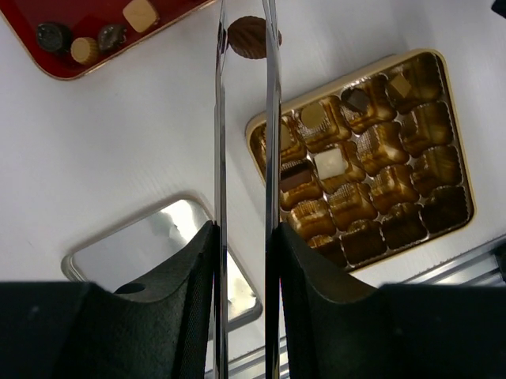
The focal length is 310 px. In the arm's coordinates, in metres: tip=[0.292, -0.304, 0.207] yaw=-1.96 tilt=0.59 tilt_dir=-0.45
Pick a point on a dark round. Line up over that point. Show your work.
Dark round: pixel (53, 35)
Spot straight below the gripper: (240, 157)
Gap right in the image: about -0.165 m
Gap up in the image: about 0.113 m
Image right, in the arm's axes = (cos(yaw), sin(yaw)) = (cos(-1.96), sin(-1.96)) = (-0.379, -0.925)
Image up, in the arm's axes = (-sin(yaw), cos(yaw)) = (0.925, -0.379)
Move = gap right * image right + gap up * image up = -0.165 * (-0.379, -0.925) + 0.113 * (0.925, -0.379) = (0.167, 0.110) m
Target = tip + move = (0.292, -0.304) + (0.167, 0.110) = (0.459, -0.194) m
Distance to move = sqrt(0.167^2 + 0.110^2) = 0.200 m
Already lined up (within 0.02 m)? 0.200 >= 0.02, so no
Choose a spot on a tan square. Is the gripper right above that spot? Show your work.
Tan square: pixel (139, 12)
Spot straight below the gripper: (240, 157)
Gap right in the image: about -0.088 m
Gap up in the image: about 0.133 m
Image right, in the arm's axes = (cos(yaw), sin(yaw)) = (cos(-1.96), sin(-1.96)) = (-0.379, -0.925)
Image up, in the arm's axes = (-sin(yaw), cos(yaw)) = (0.925, -0.379)
Move = gap right * image right + gap up * image up = -0.088 * (-0.379, -0.925) + 0.133 * (0.925, -0.379) = (0.156, 0.031) m
Target = tip + move = (0.292, -0.304) + (0.156, 0.031) = (0.448, -0.273) m
Distance to move = sqrt(0.156^2 + 0.031^2) = 0.159 m
Lined up (within 0.02 m)? 0.159 >= 0.02, so no
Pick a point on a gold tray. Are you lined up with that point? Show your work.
Gold tray: pixel (401, 195)
Spot straight below the gripper: (240, 157)
Gap right in the image: about 0.163 m
Gap up in the image: about -0.033 m
Image right, in the arm's axes = (cos(yaw), sin(yaw)) = (cos(-1.96), sin(-1.96)) = (-0.379, -0.925)
Image up, in the arm's axes = (-sin(yaw), cos(yaw)) = (0.925, -0.379)
Move = gap right * image right + gap up * image up = 0.163 * (-0.379, -0.925) + (-0.033) * (0.925, -0.379) = (-0.092, -0.138) m
Target = tip + move = (0.292, -0.304) + (-0.092, -0.138) = (0.200, -0.442) m
Distance to move = sqrt((-0.092)^2 + (-0.138)^2) = 0.166 m
Lined up (within 0.02 m)? 0.166 >= 0.02, so no
